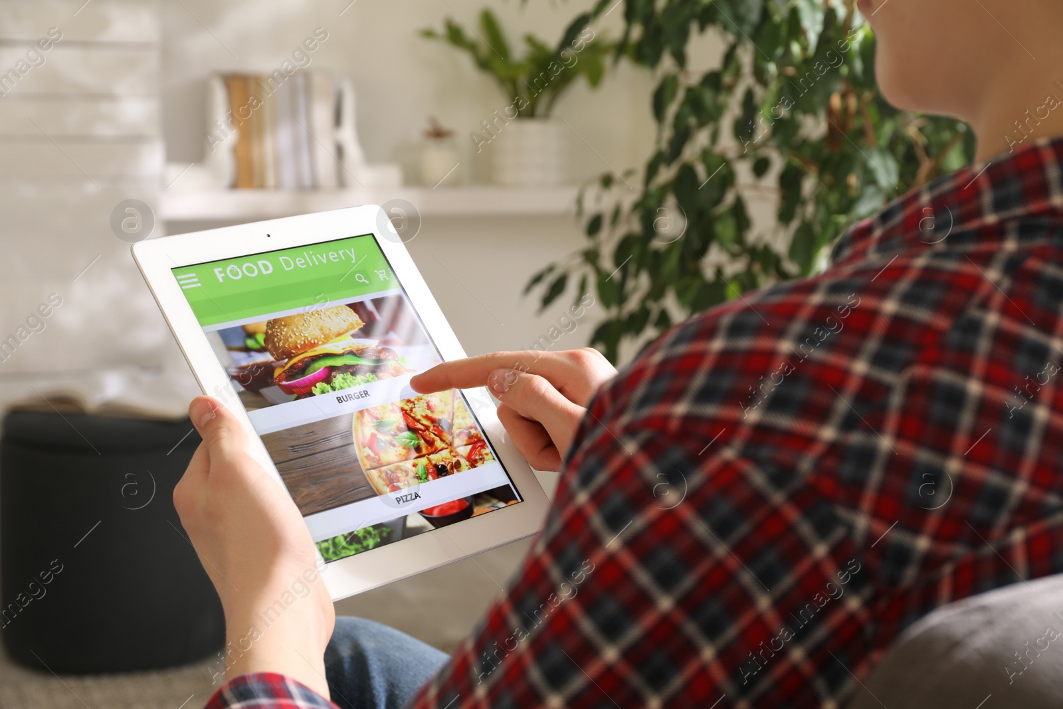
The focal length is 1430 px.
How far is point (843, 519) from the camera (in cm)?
60.6
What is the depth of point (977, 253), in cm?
61.3
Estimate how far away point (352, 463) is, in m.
0.919
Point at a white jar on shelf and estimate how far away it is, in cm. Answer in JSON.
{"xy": [440, 156], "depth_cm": 231.3}
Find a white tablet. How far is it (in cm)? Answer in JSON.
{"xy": [347, 391], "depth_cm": 94.1}
